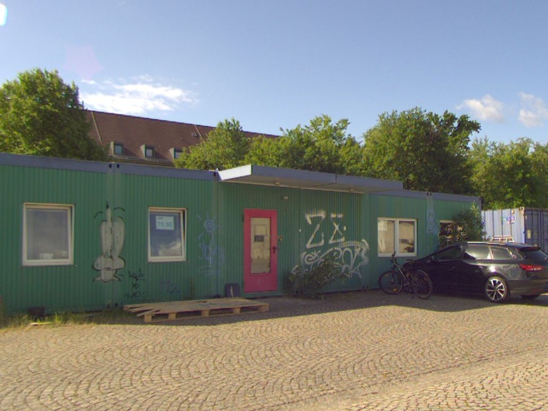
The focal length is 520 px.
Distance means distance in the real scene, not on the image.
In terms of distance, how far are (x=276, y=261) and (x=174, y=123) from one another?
2738 inches

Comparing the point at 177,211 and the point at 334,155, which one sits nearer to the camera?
the point at 177,211

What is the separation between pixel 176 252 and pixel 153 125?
224 feet

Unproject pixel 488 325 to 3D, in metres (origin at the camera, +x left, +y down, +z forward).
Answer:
(-3.67, 1.97, 8.61)

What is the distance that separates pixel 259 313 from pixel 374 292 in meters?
4.17

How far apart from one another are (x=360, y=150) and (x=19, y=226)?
36390mm

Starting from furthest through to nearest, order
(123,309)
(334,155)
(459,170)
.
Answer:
(459,170)
(334,155)
(123,309)

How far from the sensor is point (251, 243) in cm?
1477

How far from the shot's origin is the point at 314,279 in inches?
538

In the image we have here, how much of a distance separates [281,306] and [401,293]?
11.4 ft

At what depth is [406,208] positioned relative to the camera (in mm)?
16582

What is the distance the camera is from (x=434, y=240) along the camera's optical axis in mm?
17053

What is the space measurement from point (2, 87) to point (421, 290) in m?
31.4

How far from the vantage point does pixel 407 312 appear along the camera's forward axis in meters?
9.86

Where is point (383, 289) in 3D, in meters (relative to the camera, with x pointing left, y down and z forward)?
(-2.92, 2.15, 13.58)

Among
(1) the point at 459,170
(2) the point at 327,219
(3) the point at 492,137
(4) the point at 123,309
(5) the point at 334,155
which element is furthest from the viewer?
(3) the point at 492,137

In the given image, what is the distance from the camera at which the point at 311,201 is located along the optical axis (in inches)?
564

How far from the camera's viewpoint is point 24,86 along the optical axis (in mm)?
34250

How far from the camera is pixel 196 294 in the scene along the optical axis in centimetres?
1147

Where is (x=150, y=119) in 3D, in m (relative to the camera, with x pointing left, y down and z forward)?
(17.94, -12.02, 78.23)

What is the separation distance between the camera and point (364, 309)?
1018 cm

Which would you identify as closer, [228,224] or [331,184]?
[228,224]

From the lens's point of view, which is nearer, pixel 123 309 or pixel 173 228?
pixel 123 309
